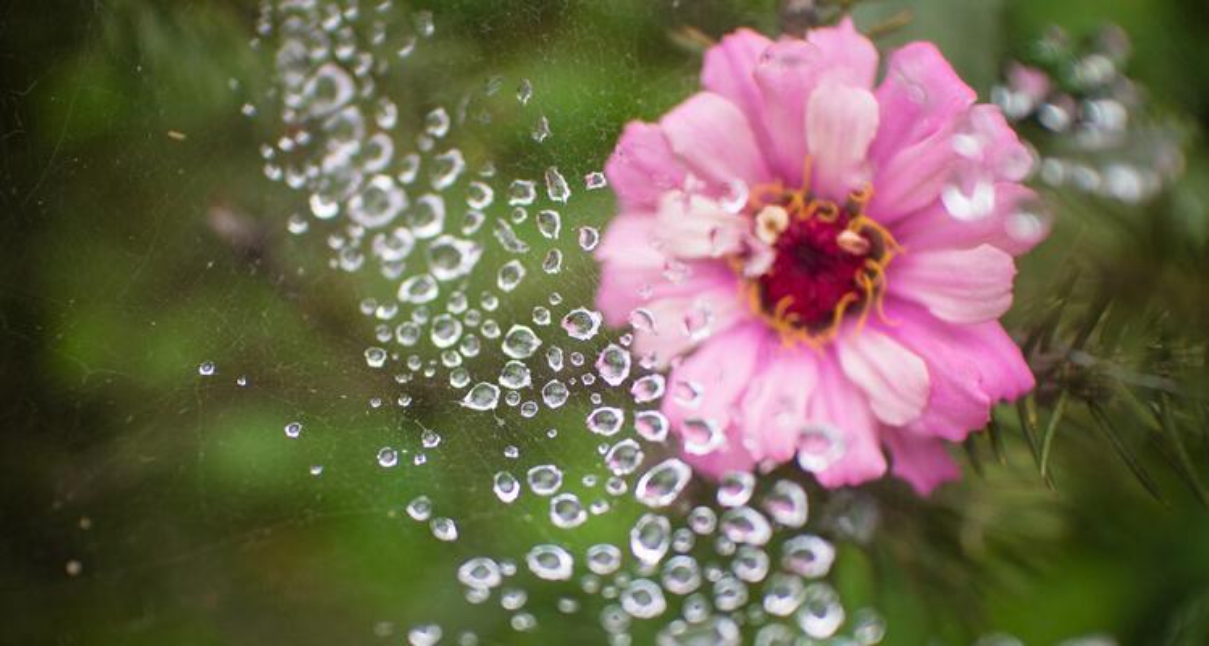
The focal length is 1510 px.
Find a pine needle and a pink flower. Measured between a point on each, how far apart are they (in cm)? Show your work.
Pine needle: at (1180, 451), depth ≈ 21.9 cm
Pink flower: at (824, 257), depth ≈ 20.5 cm
Offset in the image plane ≈ 6.0 cm
Depth offset = 21.9 − 20.5 = 1.4 cm
Total distance = √(offset in the image plane² + depth offset²) = √(6.0² + 1.4²) = 6.2 cm
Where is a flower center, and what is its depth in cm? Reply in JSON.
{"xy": [815, 262], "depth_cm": 20.5}
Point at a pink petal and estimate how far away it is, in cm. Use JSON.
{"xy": [801, 79], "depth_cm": 19.6}
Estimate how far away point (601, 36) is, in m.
0.214
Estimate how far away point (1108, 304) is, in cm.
21.8
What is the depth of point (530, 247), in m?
0.207
